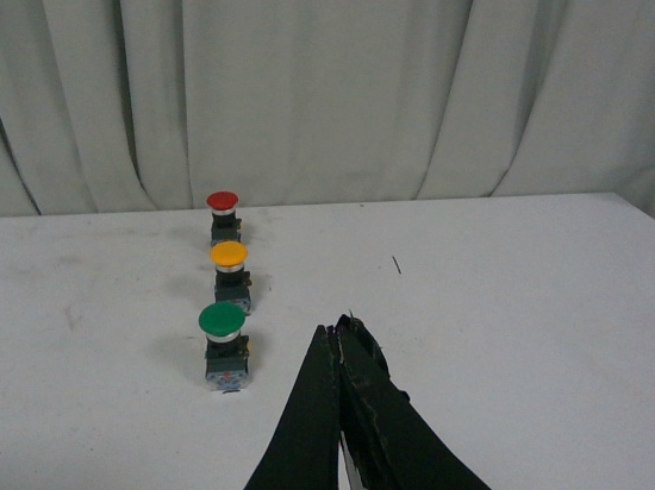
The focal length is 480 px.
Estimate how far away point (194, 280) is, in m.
0.558
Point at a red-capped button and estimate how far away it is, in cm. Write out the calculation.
Pixel: (224, 199)
Opposite edges: (206, 200), (237, 200)
Span in pixels = 237 − 206 = 31 px
Physical span ≈ 3.7 cm
Depth = focal length × physical span ÷ span in pixels = 480 × 3.7 ÷ 31 = 57.3 cm
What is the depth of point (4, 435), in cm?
38.6
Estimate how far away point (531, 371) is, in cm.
43.0
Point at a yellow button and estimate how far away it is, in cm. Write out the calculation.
Pixel: (230, 252)
Opposite edges: (210, 253), (247, 253)
Span in pixels = 247 − 210 = 37 px
Physical span ≈ 3.6 cm
Depth = focal length × physical span ÷ span in pixels = 480 × 3.6 ÷ 37 = 46.7 cm
